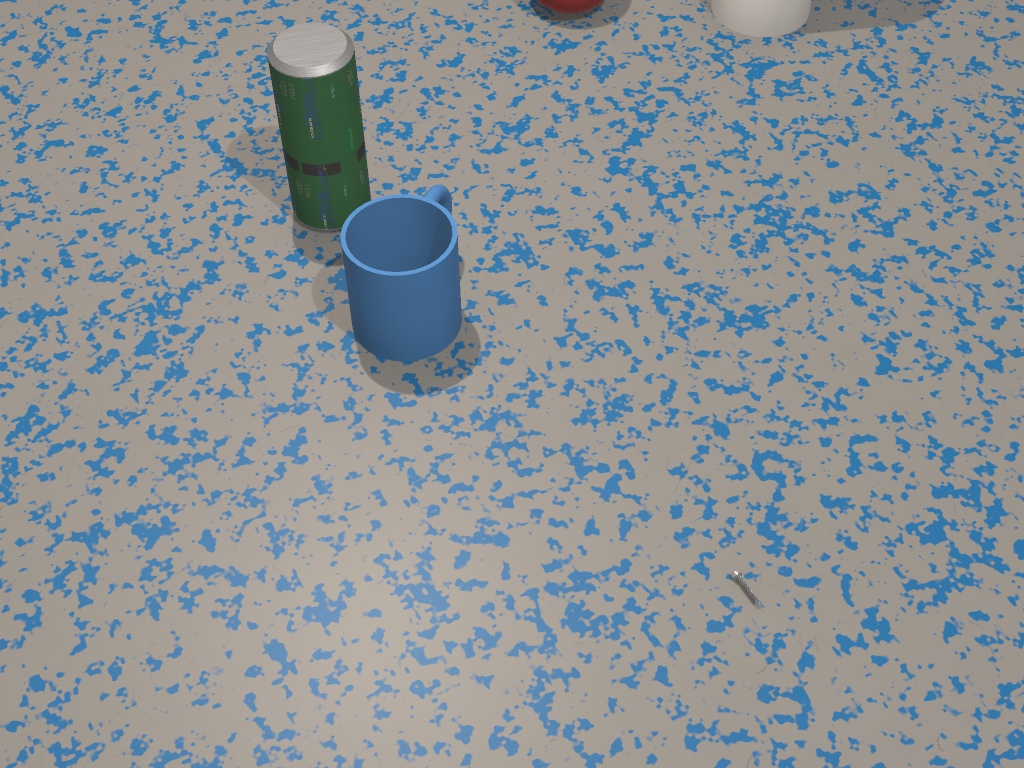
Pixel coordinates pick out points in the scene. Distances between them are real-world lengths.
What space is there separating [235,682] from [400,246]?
297 mm

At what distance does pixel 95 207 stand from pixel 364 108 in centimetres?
20.5

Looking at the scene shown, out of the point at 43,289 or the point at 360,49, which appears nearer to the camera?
the point at 43,289

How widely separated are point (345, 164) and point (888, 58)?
432mm

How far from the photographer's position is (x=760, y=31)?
109.4 centimetres

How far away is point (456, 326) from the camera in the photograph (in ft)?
2.937

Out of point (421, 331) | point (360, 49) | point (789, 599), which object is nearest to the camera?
point (789, 599)

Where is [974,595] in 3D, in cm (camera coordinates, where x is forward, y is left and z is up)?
(77.7, -24.9, -11.4)

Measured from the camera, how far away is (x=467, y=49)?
109.1 cm

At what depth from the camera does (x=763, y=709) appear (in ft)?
2.408

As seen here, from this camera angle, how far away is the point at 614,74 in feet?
3.509

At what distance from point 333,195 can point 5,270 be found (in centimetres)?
22.1

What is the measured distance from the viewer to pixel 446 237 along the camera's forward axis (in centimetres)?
87.8

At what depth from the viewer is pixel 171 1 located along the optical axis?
1134 mm

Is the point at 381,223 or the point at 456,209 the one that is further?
the point at 456,209

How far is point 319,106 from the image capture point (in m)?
0.880

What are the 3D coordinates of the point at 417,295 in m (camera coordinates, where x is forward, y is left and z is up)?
(0.846, 0.055, 0.052)
